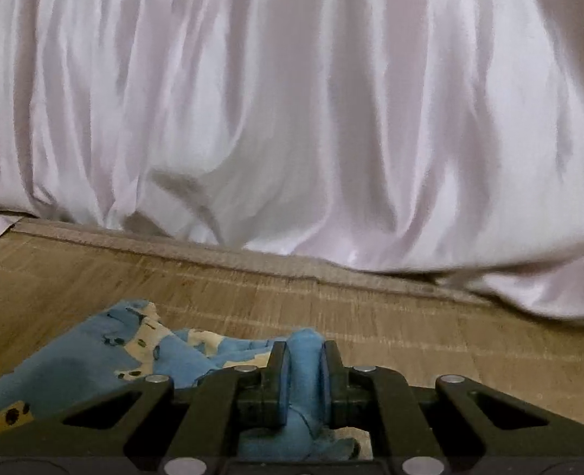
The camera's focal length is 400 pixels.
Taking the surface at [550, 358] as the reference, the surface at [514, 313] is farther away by 8 centimetres.
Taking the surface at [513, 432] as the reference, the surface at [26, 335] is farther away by 22 centimetres.
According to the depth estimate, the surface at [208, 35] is 39 centimetres from the camera.
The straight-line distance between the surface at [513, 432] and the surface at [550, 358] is 37 centimetres.
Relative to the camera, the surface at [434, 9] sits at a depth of 36 centimetres.
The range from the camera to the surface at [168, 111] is 41 centimetres.
